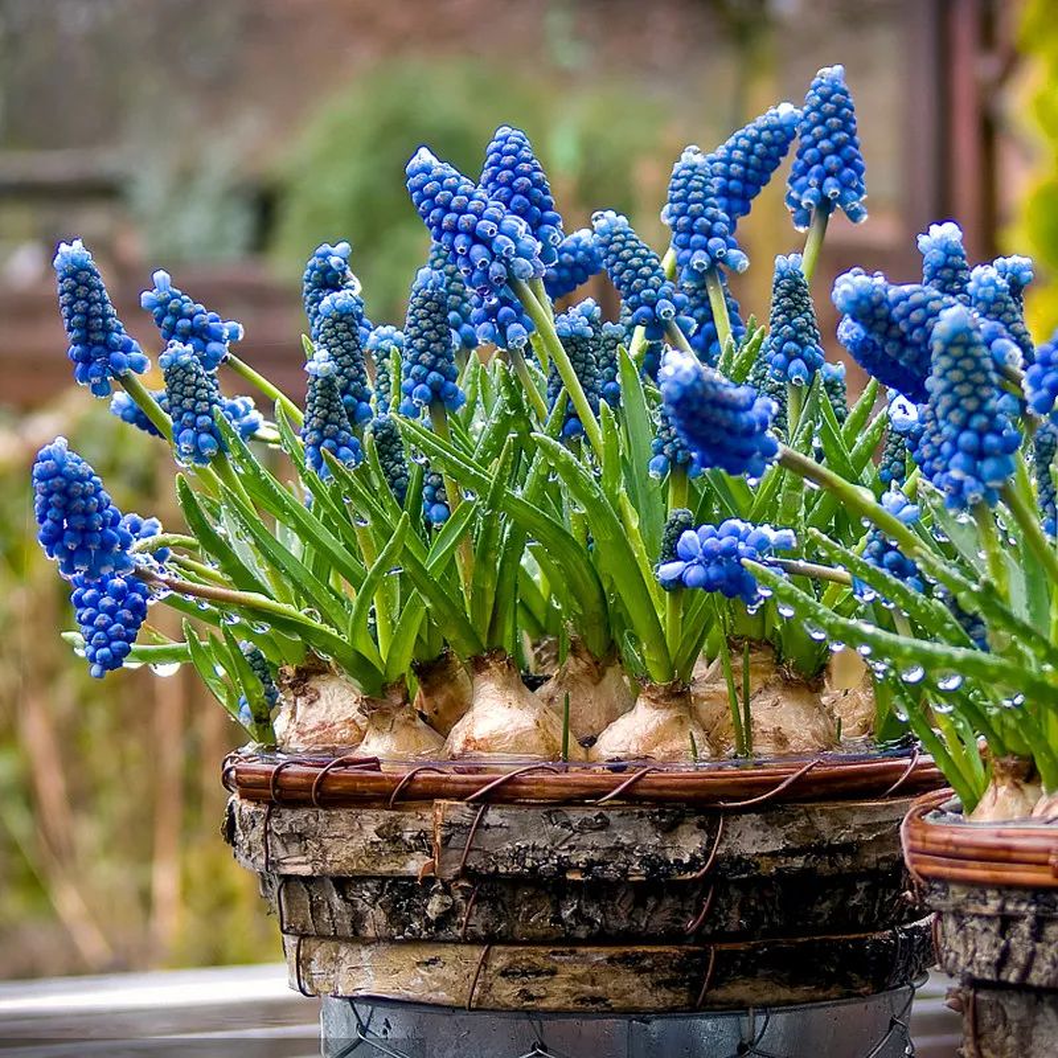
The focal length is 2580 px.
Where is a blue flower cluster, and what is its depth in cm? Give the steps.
Location: (964, 417)
Opposite edges: (956, 306), (970, 507)
Apparent span = √((970 − 956)² + (507 − 306)²) = 201 px
Physical span ≈ 4.6 cm
Distance from the camera = focal length × physical span ÷ apparent span = 2580 × 4.6 ÷ 201 = 59.0 cm
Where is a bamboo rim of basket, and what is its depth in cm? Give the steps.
Location: (577, 782)
Opposite edges: (228, 782), (942, 776)
Apparent span = √((942 − 228)² + (782 − 776)²) = 714 px
Physical span ≈ 19.2 cm
Distance from the camera = focal length × physical span ÷ apparent span = 2580 × 19.2 ÷ 714 = 69.4 cm
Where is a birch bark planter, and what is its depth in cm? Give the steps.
Location: (585, 884)
Opposite edges: (236, 852), (907, 889)
Apparent span = √((907 − 236)² + (889 − 852)²) = 672 px
Physical span ≈ 18.3 cm
Distance from the camera = focal length × physical span ÷ apparent span = 2580 × 18.3 ÷ 672 = 70.3 cm
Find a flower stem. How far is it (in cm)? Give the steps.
Location: (561, 363)
Opposite edges: (519, 279), (601, 454)
Apparent span = √((601 − 519)² + (454 − 279)²) = 193 px
Physical span ≈ 5.3 cm
Distance from the camera = focal length × physical span ÷ apparent span = 2580 × 5.3 ÷ 193 = 70.8 cm
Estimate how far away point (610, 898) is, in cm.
69.8
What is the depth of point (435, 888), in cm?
70.9
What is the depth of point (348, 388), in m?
0.747
